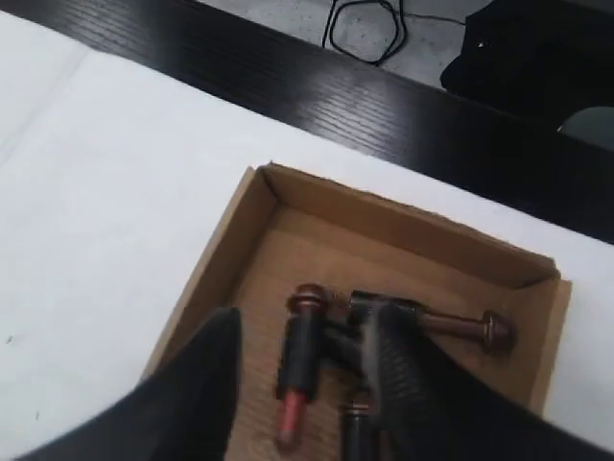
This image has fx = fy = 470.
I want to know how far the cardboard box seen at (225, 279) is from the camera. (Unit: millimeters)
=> 245 millimeters
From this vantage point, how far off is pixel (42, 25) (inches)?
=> 13.6 inches
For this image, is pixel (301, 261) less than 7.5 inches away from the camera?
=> no
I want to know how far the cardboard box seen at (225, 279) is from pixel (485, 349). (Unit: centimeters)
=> 13.5 centimeters
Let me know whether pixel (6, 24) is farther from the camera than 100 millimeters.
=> yes
